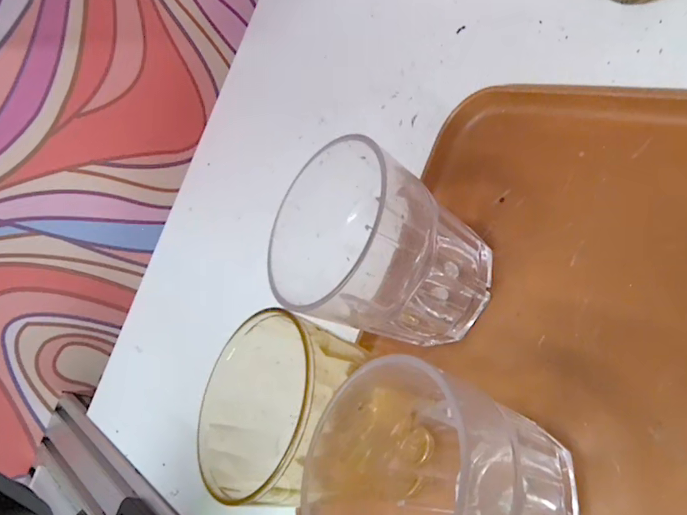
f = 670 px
(1) The spot at (481,176) — depth? Roughly is fine.
Solution: ~382mm
(2) Which of the spot at (602,170) or the spot at (191,118) is the shorter distance from the camera?
Solution: The spot at (602,170)
(3) Check which of the spot at (266,212) and the spot at (310,311) is farther from the camera.
Solution: The spot at (266,212)
(4) Let me know the depth of the spot at (204,330). Roughly is fine.
Solution: ~567mm
(5) Tell me how far into the scene the spot at (43,57) sits, measured from the camera. Roughly is fine.
Solution: ~684mm
(6) How far apart are the spot at (310,311) and the spot at (602,170) in real space, point to point? Roughly is fine.
Solution: ~155mm
(7) Distance from the spot at (43,57) to the spot at (266,212)? Roughly is fine.
Solution: ~275mm
